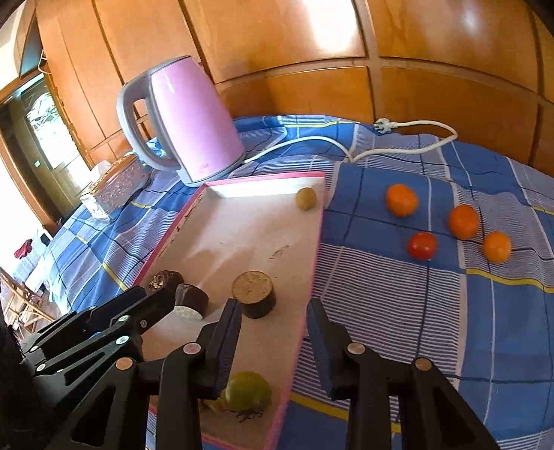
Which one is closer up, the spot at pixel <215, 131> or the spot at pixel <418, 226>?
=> the spot at pixel <418, 226>
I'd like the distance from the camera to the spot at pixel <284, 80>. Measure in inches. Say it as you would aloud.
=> seventeen inches
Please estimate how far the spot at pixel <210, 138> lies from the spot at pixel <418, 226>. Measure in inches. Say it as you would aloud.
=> fourteen inches
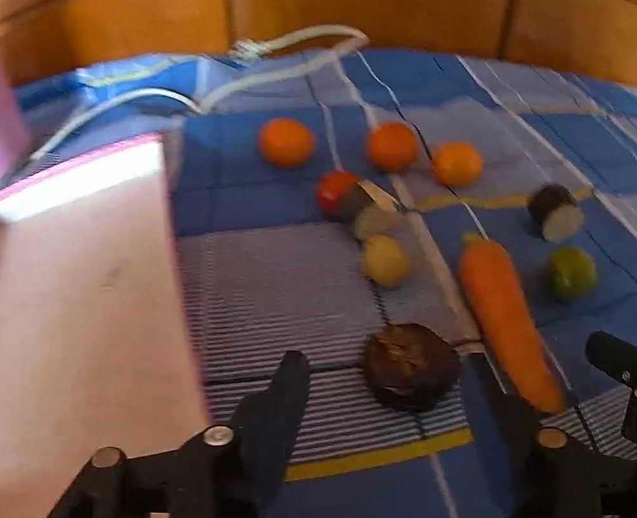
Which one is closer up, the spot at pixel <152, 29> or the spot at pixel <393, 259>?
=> the spot at pixel <393, 259>
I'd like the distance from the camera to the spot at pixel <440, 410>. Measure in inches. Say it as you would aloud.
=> six inches
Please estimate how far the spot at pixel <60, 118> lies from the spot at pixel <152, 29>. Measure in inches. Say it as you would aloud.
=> six inches
